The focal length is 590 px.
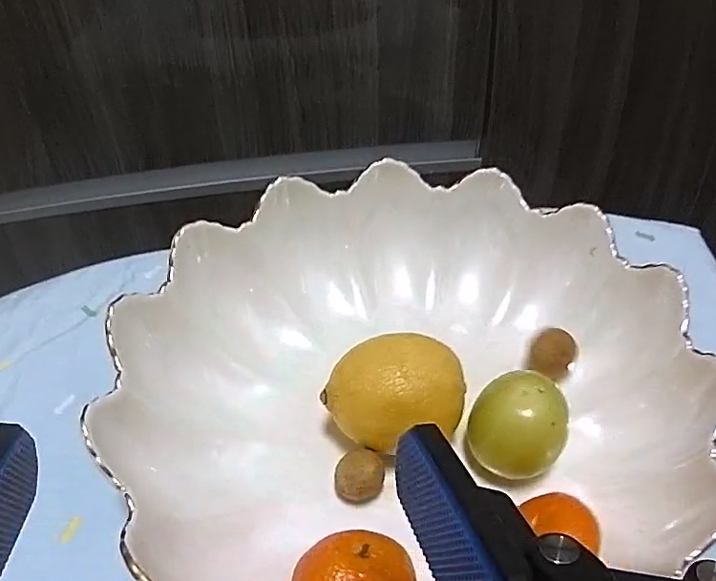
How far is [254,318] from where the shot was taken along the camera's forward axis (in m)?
0.310

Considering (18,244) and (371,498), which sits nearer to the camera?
(371,498)

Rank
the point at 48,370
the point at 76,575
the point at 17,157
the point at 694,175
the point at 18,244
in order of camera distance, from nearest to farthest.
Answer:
1. the point at 76,575
2. the point at 48,370
3. the point at 17,157
4. the point at 18,244
5. the point at 694,175

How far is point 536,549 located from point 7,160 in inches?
23.39

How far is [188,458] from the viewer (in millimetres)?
246

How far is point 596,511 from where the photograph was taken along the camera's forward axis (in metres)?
0.248

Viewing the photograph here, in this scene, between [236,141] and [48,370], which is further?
[236,141]

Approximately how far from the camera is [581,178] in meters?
0.671

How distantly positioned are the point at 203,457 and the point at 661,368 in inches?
8.96

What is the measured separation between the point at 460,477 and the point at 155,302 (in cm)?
20.5

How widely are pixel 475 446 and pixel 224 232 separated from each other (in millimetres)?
167

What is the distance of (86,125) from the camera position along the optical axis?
506 mm

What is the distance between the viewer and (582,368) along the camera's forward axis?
304 millimetres

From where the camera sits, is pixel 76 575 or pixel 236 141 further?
pixel 236 141

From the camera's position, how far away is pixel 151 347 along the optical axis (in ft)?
0.844

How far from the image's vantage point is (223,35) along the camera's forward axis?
0.481m

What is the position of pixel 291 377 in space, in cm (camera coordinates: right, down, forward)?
(-3.4, 4.6, 30.5)

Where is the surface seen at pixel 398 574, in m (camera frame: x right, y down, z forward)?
(0.019, 0.103, 0.198)

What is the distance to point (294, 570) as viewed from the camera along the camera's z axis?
0.668 ft

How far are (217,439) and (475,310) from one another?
0.163 metres

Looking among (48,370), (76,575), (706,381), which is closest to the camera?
(76,575)

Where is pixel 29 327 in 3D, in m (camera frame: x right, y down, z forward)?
(-0.202, 0.024, 0.322)

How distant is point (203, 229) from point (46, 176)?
343 millimetres
